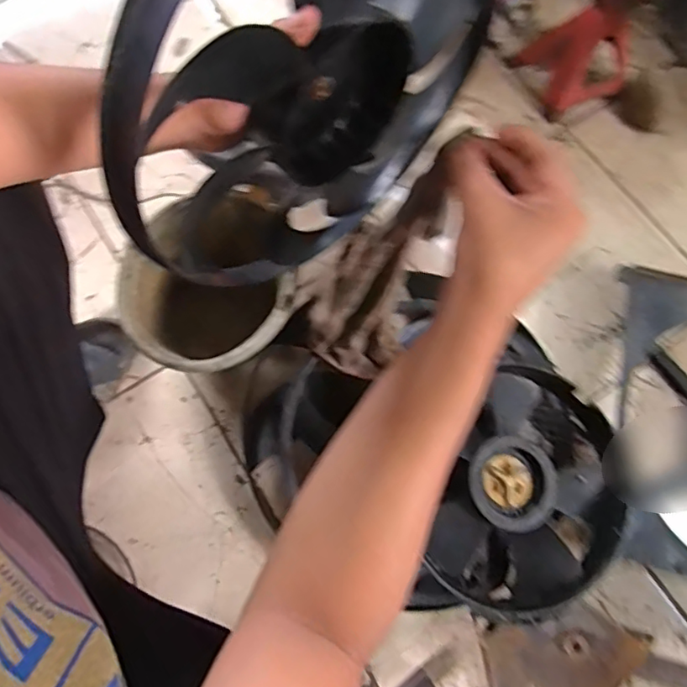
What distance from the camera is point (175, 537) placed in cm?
75.9

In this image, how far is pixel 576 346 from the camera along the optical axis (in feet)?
2.908

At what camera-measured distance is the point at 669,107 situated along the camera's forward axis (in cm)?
96.1

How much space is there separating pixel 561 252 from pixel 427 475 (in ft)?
0.571

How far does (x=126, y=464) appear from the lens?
77.8cm

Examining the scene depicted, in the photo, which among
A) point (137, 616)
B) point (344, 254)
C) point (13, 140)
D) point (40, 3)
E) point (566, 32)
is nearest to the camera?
point (13, 140)

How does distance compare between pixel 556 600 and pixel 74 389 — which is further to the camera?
pixel 556 600

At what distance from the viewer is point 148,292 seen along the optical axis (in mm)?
735

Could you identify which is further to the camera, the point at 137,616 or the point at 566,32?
the point at 566,32

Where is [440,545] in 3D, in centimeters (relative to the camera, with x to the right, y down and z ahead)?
(11.9, 25.1, 70.5)

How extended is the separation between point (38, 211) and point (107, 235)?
1.531ft

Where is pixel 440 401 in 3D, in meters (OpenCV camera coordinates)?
(0.064, 0.038, 0.373)

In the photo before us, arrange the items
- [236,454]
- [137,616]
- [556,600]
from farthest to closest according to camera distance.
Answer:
[236,454], [556,600], [137,616]

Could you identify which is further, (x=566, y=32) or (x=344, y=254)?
(x=566, y=32)

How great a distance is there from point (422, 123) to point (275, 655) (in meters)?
0.467

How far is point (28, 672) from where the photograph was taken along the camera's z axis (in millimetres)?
277

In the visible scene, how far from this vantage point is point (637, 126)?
38.77 inches

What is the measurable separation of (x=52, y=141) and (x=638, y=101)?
3.196ft

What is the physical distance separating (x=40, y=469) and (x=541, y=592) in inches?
23.46

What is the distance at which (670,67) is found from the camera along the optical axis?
1009 mm

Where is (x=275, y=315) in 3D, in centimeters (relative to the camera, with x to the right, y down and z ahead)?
(-8.6, -3.6, 68.4)

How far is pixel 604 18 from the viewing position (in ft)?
2.770

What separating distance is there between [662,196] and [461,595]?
763 mm
